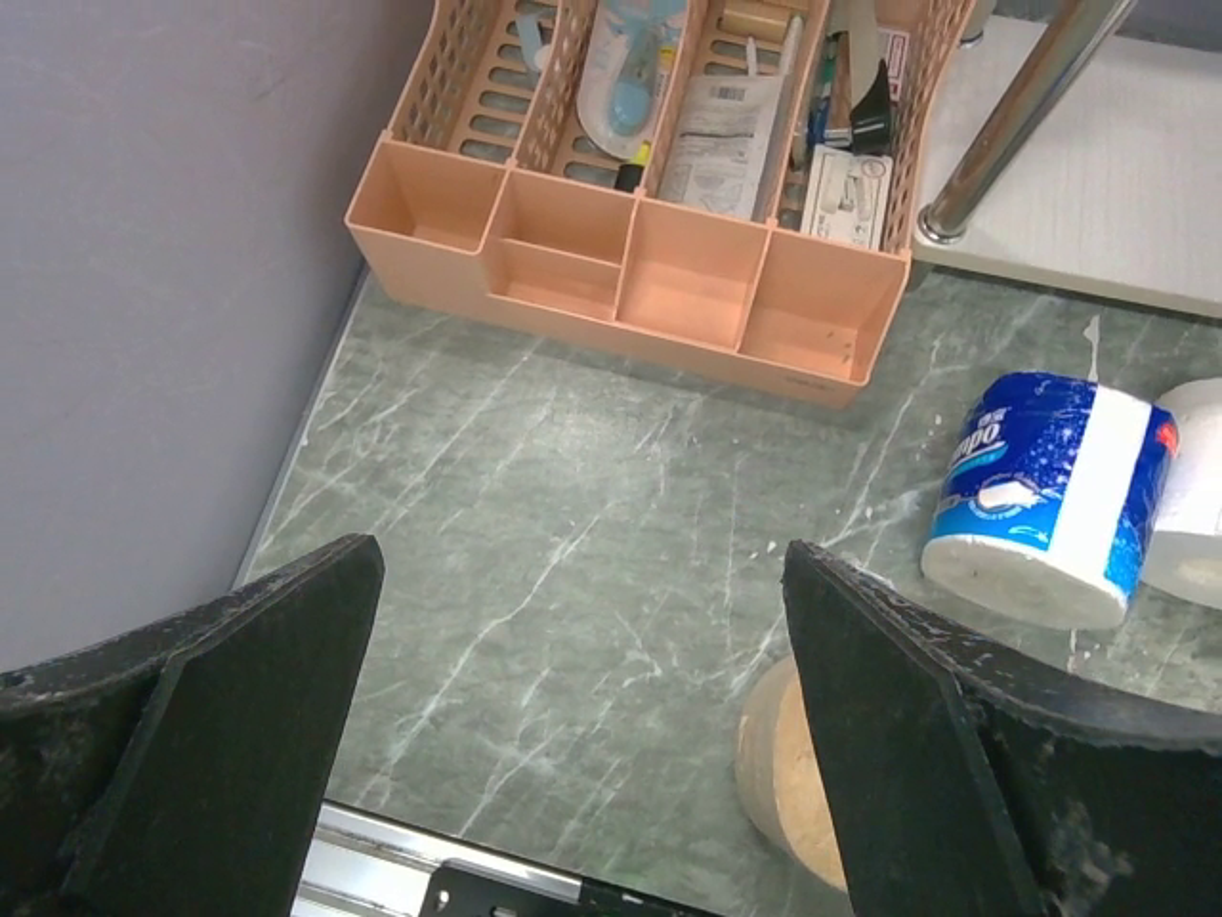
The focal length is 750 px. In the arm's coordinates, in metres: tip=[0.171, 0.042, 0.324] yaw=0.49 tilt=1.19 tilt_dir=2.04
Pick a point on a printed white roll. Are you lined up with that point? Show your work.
Printed white roll: pixel (1186, 545)
Spot straight below the gripper: (598, 658)
Error right in the picture ≈ 0.320 m
Error up in the picture ≈ 0.055 m
Picture right, in the arm's axes = (cos(yaw), sin(yaw)) = (cos(0.49), sin(0.49)) = (0.882, 0.471)
Picture up, in the arm's axes = (-sin(yaw), cos(yaw)) = (-0.471, 0.882)
Move = error right × picture right + error up × picture up = 0.320 × (0.882, 0.471) + 0.055 × (-0.471, 0.882) = (0.256, 0.199) m
Target = tip + move = (0.171, 0.042) + (0.256, 0.199) = (0.427, 0.241) m
Distance to move = √(0.256² + 0.199²) = 0.324 m
Lined up (within 0.02 m)? 0.324 ≥ 0.02, so no
